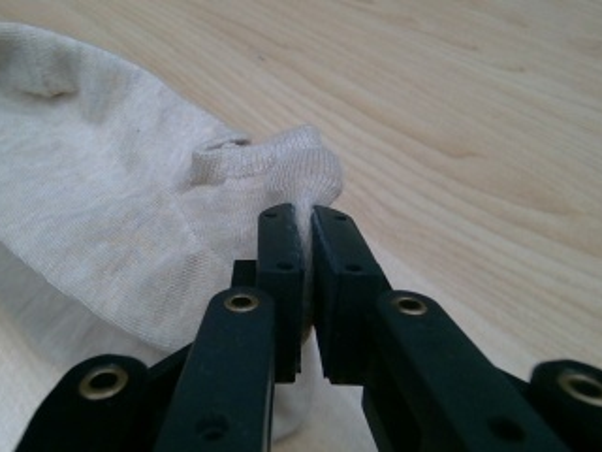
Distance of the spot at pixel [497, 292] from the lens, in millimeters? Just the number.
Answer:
170
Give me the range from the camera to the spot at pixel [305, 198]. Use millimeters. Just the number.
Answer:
111
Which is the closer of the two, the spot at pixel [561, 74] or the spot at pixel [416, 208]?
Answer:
spot at pixel [416, 208]
